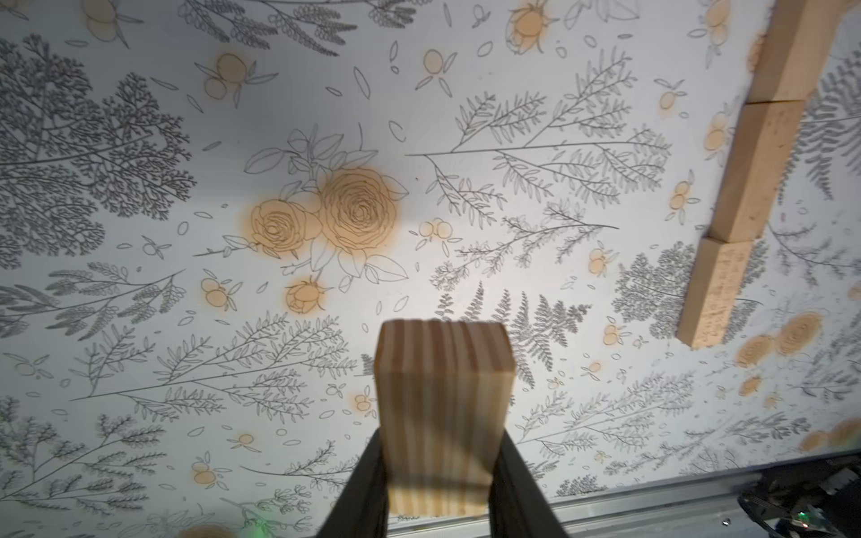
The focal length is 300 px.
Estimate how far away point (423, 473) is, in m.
0.076
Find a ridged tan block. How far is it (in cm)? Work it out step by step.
Pixel: (450, 400)
Opposite edges: (380, 416), (504, 420)
Span in the image = sqrt((504 - 380)^2 + (420 - 416)^2) = 124 px
Actual span: about 2.7 cm
Depth = focal length * actual span / span in the image = 300 * 2.7 / 124 = 6.5 cm
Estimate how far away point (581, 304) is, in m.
0.206
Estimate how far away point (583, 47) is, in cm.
15.1
